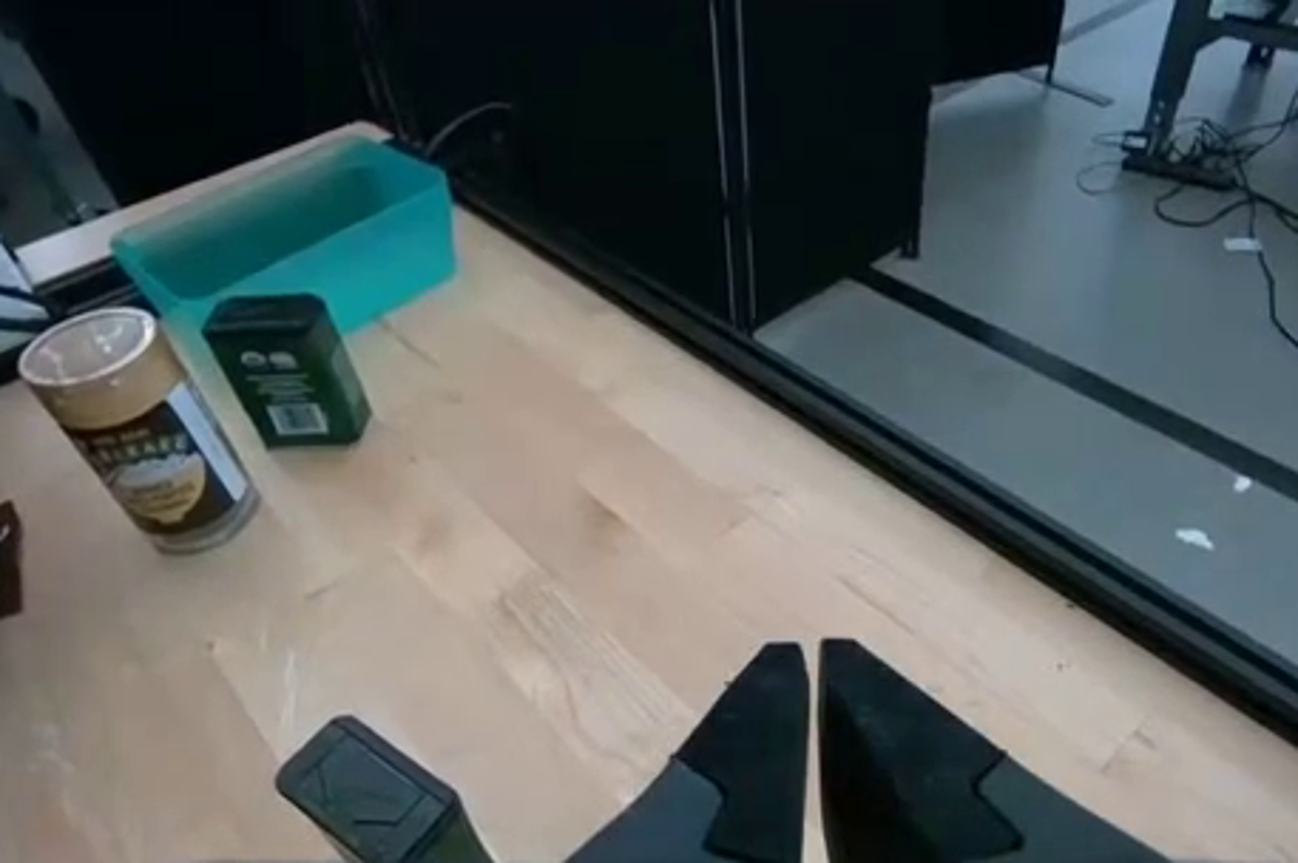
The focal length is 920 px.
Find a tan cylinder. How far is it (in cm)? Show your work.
Location: (103, 370)
Endpoints: (67, 321), (232, 535)
Span in pixels = √((232 − 67)² + (535 − 321)²) = 270 px
Real span ≈ 12.1 cm
Depth = focal length × real span / span in pixels = 920 × 12.1 / 270 = 41.2 cm
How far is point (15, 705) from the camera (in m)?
0.407
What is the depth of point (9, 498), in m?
0.505
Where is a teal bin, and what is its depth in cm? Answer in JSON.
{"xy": [356, 251], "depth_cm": 56.9}
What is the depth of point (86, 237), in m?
0.691
